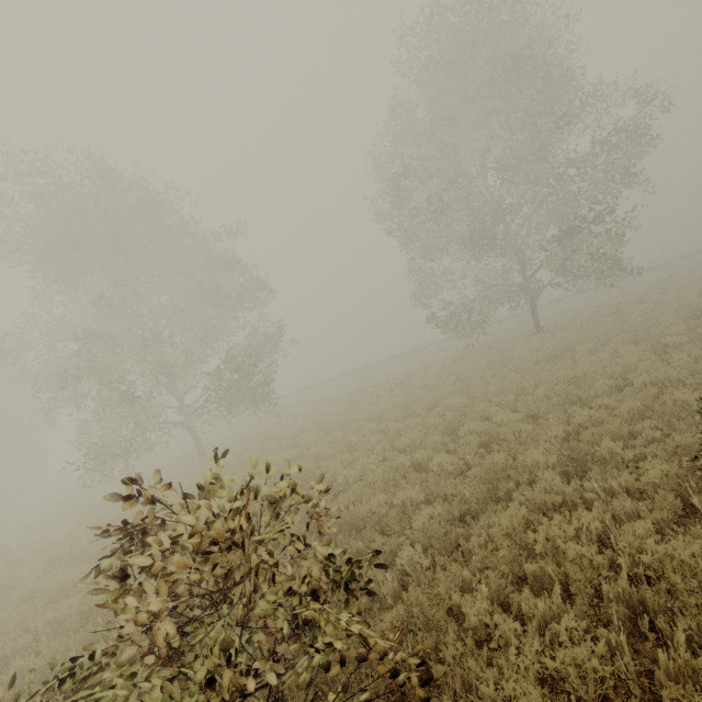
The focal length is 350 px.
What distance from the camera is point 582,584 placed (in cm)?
415

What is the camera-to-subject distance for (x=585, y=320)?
19.2 metres

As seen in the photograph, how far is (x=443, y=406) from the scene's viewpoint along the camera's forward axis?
13.2m

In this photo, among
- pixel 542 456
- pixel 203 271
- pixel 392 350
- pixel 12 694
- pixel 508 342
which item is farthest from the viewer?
pixel 392 350

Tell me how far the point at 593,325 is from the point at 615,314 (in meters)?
1.04

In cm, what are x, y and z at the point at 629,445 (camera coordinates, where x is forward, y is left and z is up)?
(668, -529, -181)

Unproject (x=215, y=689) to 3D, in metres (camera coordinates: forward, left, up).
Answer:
(2.24, 0.86, -2.16)

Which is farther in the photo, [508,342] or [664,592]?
[508,342]

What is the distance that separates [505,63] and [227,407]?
20.4 metres

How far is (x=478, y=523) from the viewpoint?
5723 mm

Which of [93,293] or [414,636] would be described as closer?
[414,636]

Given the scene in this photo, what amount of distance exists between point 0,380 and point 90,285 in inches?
656

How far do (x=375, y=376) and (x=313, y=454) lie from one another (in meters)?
16.4

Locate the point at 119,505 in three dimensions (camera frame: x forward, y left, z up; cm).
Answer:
(1664, 1100, -731)

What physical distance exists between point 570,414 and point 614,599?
5.75 metres

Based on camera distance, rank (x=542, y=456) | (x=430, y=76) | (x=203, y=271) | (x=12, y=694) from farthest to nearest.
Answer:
(x=203, y=271), (x=430, y=76), (x=542, y=456), (x=12, y=694)

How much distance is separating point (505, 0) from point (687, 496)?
20748mm

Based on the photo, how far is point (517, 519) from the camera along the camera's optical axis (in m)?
5.21

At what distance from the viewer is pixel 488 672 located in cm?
329

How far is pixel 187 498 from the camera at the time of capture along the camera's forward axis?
10.5 feet

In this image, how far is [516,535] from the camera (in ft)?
17.9

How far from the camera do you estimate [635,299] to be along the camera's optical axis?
2116cm

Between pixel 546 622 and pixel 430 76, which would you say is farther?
pixel 430 76
